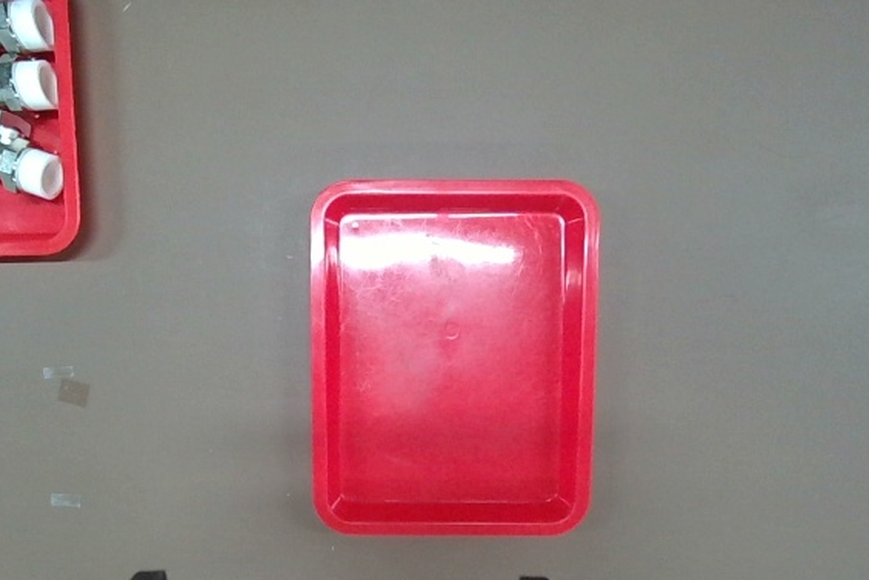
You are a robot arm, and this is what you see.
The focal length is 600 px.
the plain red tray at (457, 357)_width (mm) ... 264
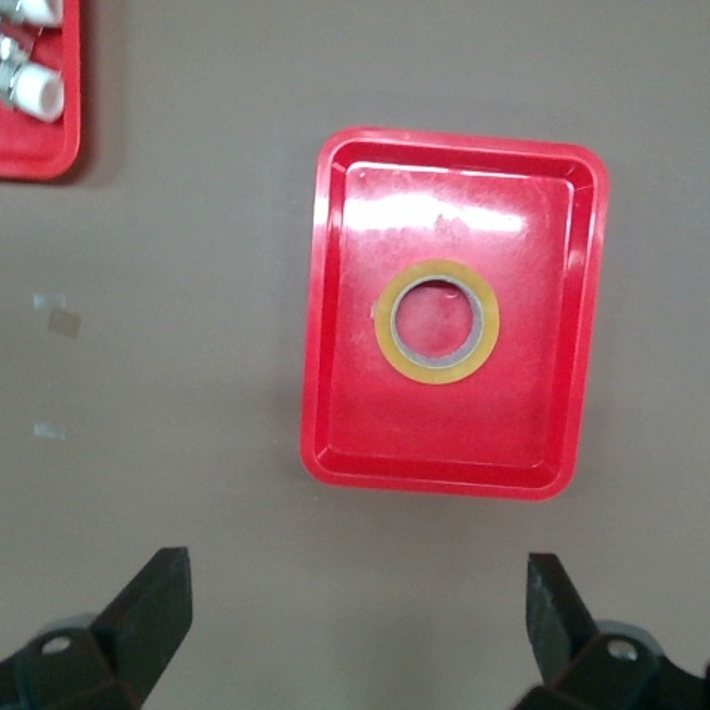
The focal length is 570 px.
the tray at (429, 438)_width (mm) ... 265
